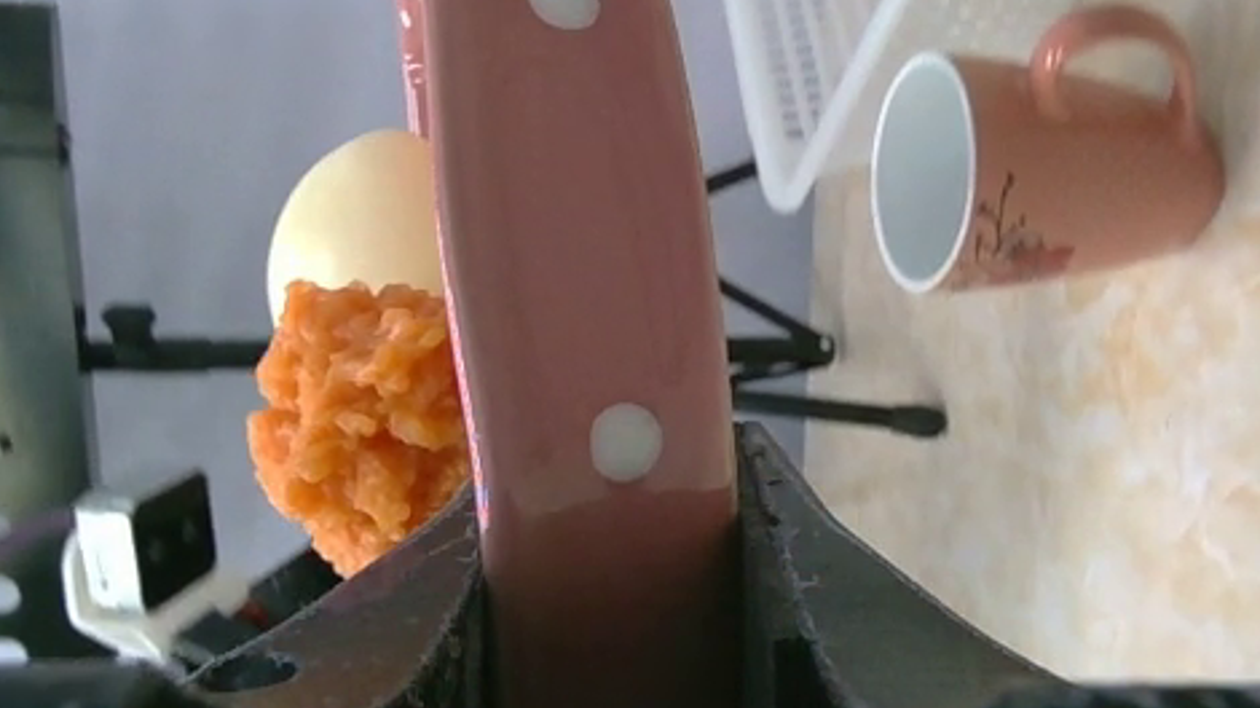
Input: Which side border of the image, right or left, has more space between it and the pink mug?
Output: Left.
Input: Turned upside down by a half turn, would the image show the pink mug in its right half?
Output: No.
